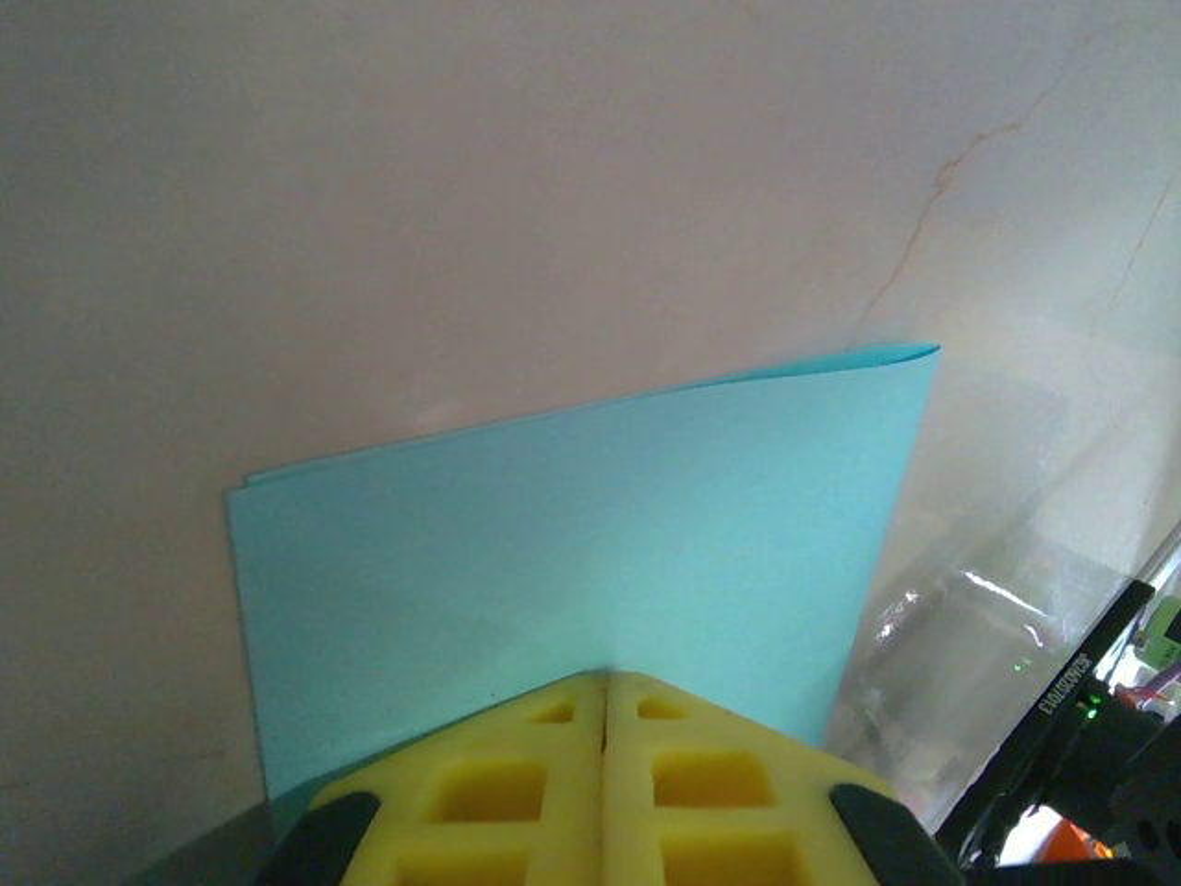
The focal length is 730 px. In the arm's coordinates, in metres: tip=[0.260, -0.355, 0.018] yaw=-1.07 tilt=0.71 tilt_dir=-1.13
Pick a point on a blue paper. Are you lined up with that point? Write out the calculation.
Blue paper: pixel (687, 534)
Going straight down, the gripper lands at: (593, 702)
Offset right in the image ≈ 0.015 m
Offset up in the image ≈ 0.020 m
Image right, in the arm's axes = (cos(yaw), sin(yaw)) = (cos(-1.07), sin(-1.07)) = (0.480, -0.877)
Image up, in the arm's axes = (-sin(yaw), cos(yaw)) = (0.877, 0.480)
Move = offset right * image right + offset up * image up = 0.015 * (0.480, -0.877) + 0.020 * (0.877, 0.480) = (0.025, -0.004) m
Goal = tip + move = (0.260, -0.355) + (0.025, -0.004) = (0.285, -0.359) m
Distance to move = sqrt(0.025^2 + (-0.004)^2) = 0.025 m
Lined up (within 0.02 m)? 0.025 >= 0.02, so no
